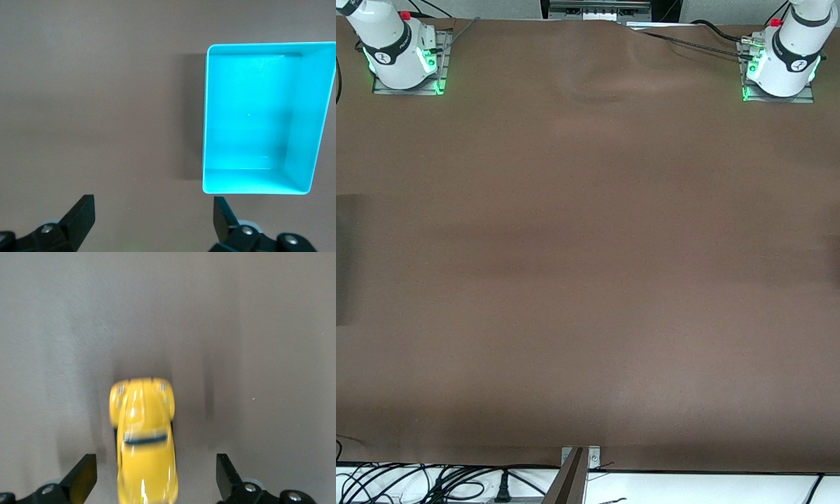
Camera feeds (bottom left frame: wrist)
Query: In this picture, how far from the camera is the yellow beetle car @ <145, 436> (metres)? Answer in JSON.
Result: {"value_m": 0.130}
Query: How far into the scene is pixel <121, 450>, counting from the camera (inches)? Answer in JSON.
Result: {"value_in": 5.1}
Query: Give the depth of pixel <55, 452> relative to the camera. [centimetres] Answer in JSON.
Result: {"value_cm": 15.2}
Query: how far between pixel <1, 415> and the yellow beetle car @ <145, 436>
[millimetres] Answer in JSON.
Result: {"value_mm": 105}
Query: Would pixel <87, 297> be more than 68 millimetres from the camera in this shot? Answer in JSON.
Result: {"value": true}
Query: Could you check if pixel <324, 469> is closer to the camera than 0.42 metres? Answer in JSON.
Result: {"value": true}
